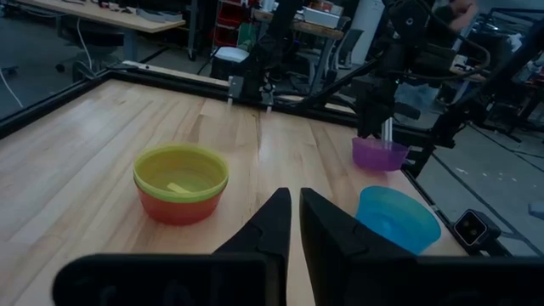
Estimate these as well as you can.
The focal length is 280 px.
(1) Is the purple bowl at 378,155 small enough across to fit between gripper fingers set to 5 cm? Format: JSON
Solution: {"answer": false}
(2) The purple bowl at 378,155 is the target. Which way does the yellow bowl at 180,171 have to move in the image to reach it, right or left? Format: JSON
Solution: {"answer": "right"}
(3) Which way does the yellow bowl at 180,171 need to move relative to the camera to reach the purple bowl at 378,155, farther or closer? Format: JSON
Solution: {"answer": "farther"}
